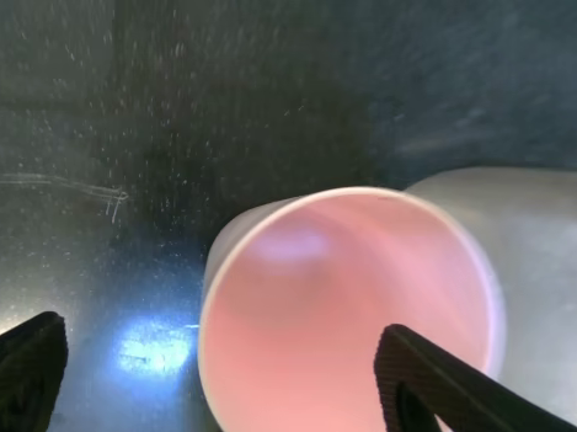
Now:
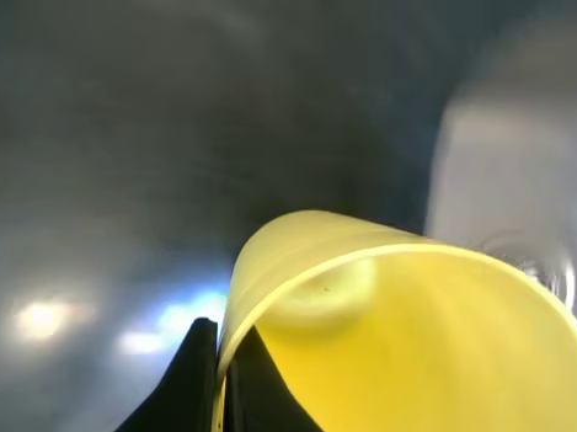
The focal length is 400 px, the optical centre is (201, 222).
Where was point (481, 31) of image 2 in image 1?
[348, 148]
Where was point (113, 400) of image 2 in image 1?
out of view
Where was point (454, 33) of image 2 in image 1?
[318, 153]
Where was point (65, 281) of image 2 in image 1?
out of view
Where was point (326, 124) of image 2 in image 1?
[182, 267]
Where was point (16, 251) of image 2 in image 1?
out of view
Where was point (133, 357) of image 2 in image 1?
out of view
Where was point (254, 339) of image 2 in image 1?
on the gripper
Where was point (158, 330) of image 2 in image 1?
out of view
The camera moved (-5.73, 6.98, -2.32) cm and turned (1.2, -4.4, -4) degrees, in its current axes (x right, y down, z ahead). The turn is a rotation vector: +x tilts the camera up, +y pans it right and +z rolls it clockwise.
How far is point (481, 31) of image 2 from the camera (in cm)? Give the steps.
Match in image 1: (348, 148)
Lens distortion: small
Corrected for the turn = (348, 148) rotated by (-1.2, 4.4, 4) degrees = (388, 166)
Shift in y = 166 − 31 = 135 px
Pixels from centre = 166 − 222 = -56 px
Depth = (focal length × move down − pixels from centre × move ahead) ÷ shift = (400 × 6.98 − (-56) × (-2.32)) ÷ 135 = (2792 − 129.92) ÷ 135 = 2662.08 ÷ 135 = 19.7 cm
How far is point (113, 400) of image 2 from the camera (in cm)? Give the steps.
Match in image 1: out of view, so can't triangulate
Depth by eye ≈ 19.7 cm
